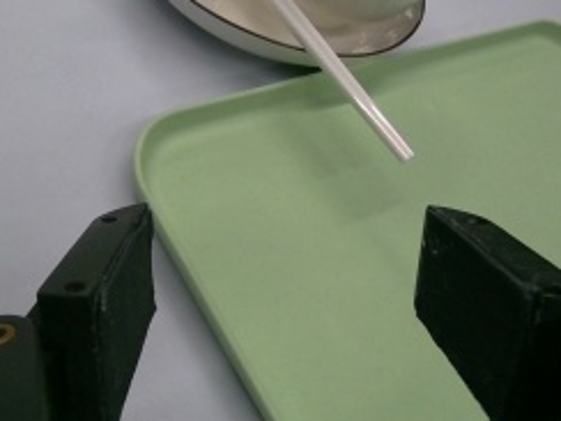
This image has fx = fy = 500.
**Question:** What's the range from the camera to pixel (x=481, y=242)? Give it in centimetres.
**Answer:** 8.9 centimetres

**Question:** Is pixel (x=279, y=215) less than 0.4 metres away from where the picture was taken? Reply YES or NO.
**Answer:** YES

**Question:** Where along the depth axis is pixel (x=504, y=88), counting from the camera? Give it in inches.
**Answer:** 13.6 inches

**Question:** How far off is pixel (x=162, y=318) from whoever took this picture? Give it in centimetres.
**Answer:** 18.1 centimetres

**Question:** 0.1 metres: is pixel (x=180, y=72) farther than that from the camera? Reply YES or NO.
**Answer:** YES

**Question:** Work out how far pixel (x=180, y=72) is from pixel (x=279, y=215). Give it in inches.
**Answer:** 3.6 inches

